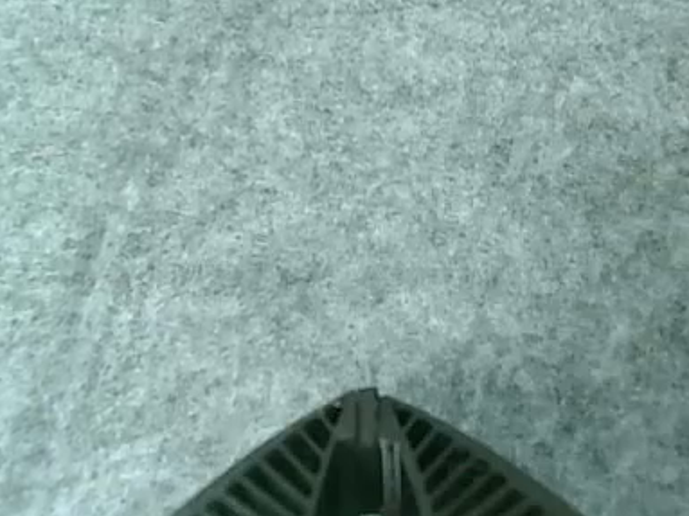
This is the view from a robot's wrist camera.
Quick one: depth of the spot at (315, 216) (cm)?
17.6 centimetres
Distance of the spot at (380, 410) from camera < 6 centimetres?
nope
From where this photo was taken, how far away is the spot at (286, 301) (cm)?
17.0 centimetres
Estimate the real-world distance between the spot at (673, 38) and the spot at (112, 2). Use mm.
131 millimetres
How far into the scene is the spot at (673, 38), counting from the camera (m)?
0.187 metres
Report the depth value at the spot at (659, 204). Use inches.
6.8 inches
